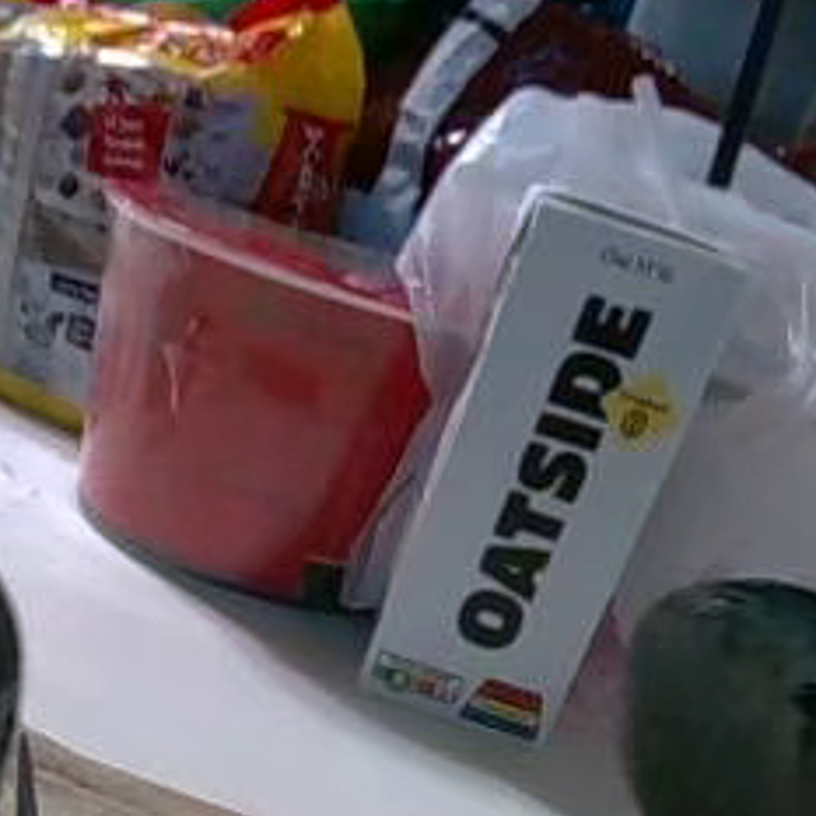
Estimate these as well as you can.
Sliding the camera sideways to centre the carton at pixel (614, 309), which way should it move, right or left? right
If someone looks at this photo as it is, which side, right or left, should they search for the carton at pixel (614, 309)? right
